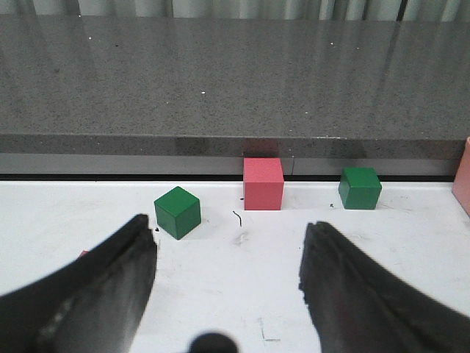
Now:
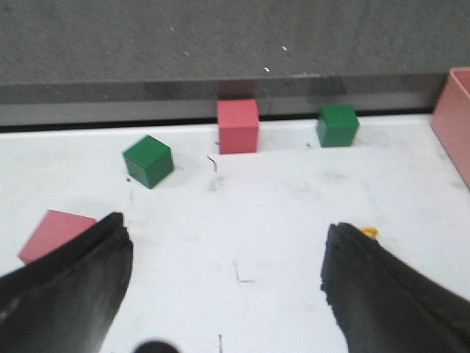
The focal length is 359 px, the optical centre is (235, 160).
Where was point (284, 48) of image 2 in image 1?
[306, 112]
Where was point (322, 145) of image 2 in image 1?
[345, 207]
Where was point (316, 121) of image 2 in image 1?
[338, 183]
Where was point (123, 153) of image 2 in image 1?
[155, 201]
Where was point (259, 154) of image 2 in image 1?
[283, 212]
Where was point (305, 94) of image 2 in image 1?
[328, 155]
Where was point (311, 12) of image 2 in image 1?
[331, 83]
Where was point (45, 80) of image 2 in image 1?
[88, 133]
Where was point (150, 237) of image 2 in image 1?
[175, 288]
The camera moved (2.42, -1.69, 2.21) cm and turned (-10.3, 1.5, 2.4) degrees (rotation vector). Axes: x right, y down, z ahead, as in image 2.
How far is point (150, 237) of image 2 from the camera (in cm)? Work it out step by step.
Same point in image 1: (175, 288)
Lens distortion: small
Corrected for the turn = (175, 288) rotated by (10.3, -1.5, -2.4) degrees = (172, 222)
Shift in x = 172 − 150 = 22 px
Pixels from centre = 172 − 235 = -63 px
Depth = (focal length × move right − pixels from centre × move ahead) ÷ shift = (359 × 2.42 − (-63) × 2.21) ÷ 22 = (868.78 − (-139.23)) ÷ 22 = 1008.01 ÷ 22 = 45.8 cm
